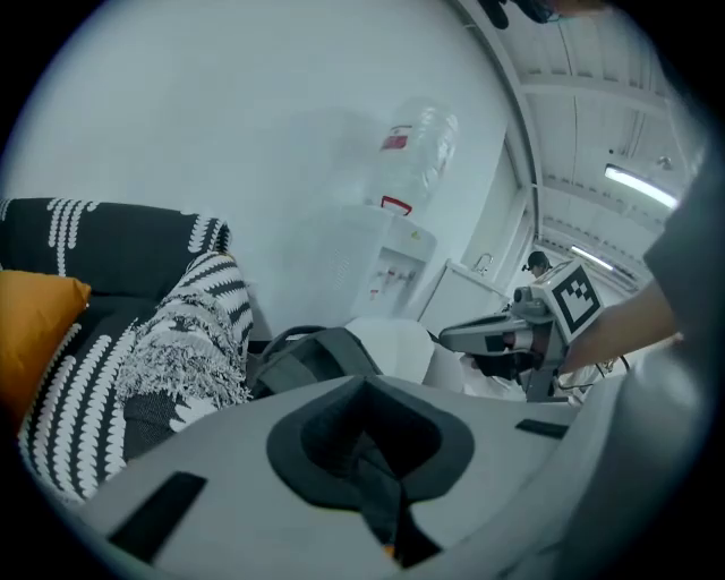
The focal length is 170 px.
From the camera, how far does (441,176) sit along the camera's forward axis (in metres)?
0.527

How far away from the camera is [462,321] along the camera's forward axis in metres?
1.167

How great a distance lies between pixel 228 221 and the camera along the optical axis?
0.488 meters

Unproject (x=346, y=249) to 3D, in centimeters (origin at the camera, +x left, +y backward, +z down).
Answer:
(4.5, -59.2, -12.8)

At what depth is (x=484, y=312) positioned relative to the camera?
1049 millimetres

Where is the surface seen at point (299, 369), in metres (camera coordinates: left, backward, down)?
(0.093, -0.245, 0.132)

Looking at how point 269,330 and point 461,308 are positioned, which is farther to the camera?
point 461,308

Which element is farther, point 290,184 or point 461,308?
point 461,308

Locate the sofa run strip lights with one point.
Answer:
[640,181]

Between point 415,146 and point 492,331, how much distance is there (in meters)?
0.582

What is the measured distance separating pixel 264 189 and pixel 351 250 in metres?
0.379

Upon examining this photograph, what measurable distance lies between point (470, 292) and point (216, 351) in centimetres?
139.0

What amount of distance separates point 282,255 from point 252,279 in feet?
0.520

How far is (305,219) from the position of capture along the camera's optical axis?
0.628 m

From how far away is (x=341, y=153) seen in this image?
56.6 cm

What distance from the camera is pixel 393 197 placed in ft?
1.705

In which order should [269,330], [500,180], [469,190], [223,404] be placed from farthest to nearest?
[500,180] > [469,190] > [269,330] > [223,404]

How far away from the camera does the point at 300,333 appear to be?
1.078 ft
